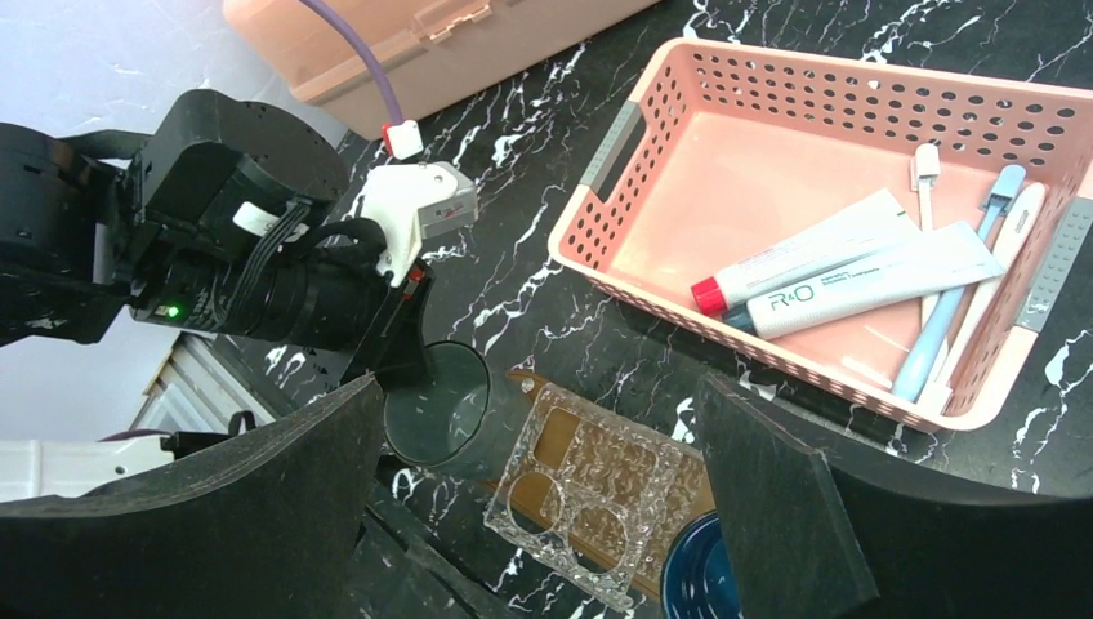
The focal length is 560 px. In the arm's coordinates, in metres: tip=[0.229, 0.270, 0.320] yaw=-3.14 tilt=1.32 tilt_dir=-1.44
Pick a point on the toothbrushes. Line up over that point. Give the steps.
Toothbrushes: at (953, 303)
Where the gripper would land: (686, 476)
Offset right in the image ≈ 0.167 m
Offset up in the image ≈ 0.107 m
Image right, in the arm's axes = (cos(yaw), sin(yaw)) = (cos(-3.14), sin(-3.14)) = (-1.000, -0.002)
Image up, in the arm's axes = (-sin(yaw), cos(yaw)) = (0.002, -1.000)
Move = offset right * image right + offset up * image up = 0.167 * (-1.000, -0.002) + 0.107 * (0.002, -1.000) = (-0.167, -0.107) m
Target = tip + move = (0.229, 0.270) + (-0.167, -0.107) = (0.062, 0.163) m
Distance to move = sqrt((-0.167)^2 + (-0.107)^2) = 0.198 m
Lined up already (within 0.02 m)? 0.198 >= 0.02, so no
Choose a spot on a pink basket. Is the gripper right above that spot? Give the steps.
Pink basket: at (669, 194)
Where the gripper would land: (686, 476)
Offset right in the image ≈ -0.008 m
Offset up in the image ≈ 0.254 m
Image right, in the arm's axes = (cos(yaw), sin(yaw)) = (cos(-3.14), sin(-3.14)) = (-1.000, -0.002)
Image up, in the arm's axes = (-sin(yaw), cos(yaw)) = (0.002, -1.000)
Move = offset right * image right + offset up * image up = -0.008 * (-1.000, -0.002) + 0.254 * (0.002, -1.000) = (0.009, -0.254) m
Target = tip + move = (0.229, 0.270) + (0.009, -0.254) = (0.238, 0.016) m
Distance to move = sqrt(0.009^2 + (-0.254)^2) = 0.254 m
Lined up (within 0.02 m)? 0.254 >= 0.02, so no
